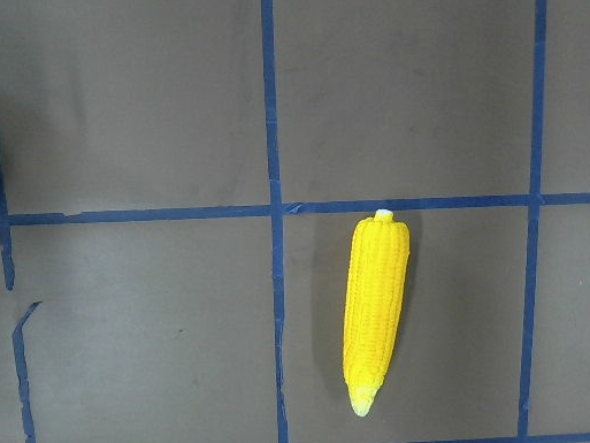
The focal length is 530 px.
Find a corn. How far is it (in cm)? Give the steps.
Position in the image: (378, 257)
Edge pixels: (361, 416), (384, 210)
Size in the image = √((384 - 361)² + (416 - 210)²) = 207 px
True size ≈ 19.1 cm
Depth = focal length × true size / size in the image = 530 × 19.1 / 207 = 48.9 cm
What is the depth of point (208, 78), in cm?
46.1
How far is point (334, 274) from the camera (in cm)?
49.7
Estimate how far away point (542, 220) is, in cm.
49.4
